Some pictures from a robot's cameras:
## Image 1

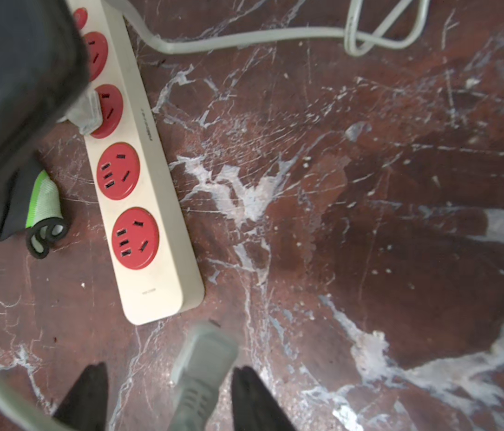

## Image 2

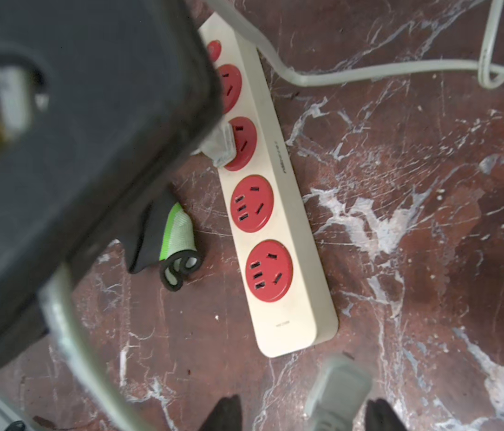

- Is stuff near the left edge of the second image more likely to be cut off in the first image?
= yes
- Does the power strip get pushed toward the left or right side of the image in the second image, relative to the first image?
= right
